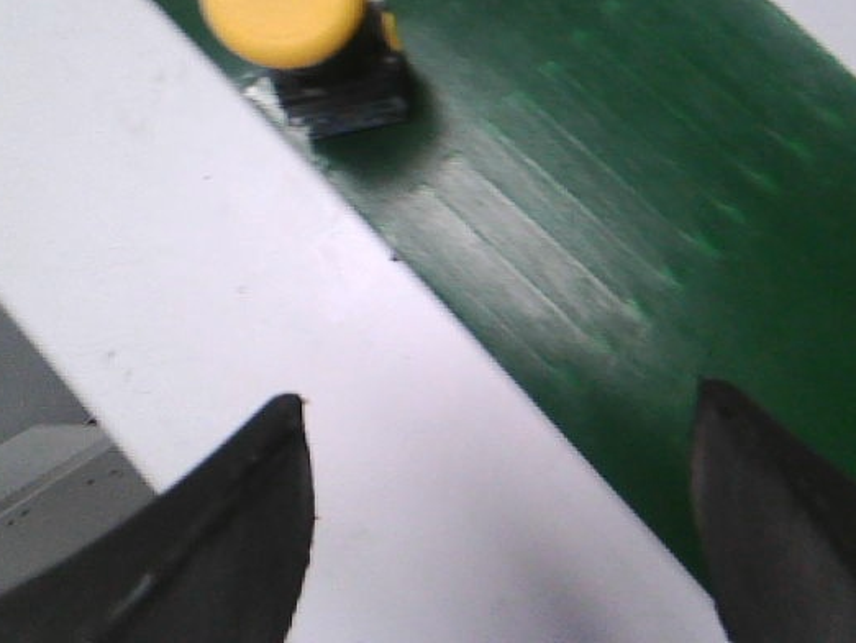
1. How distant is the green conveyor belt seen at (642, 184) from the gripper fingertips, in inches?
6.1 in
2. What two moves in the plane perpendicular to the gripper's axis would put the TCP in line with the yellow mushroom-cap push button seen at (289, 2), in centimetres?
Left: 4.3 cm / up: 5.7 cm
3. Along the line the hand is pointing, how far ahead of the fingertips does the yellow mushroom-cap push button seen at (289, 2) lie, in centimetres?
6.3 cm
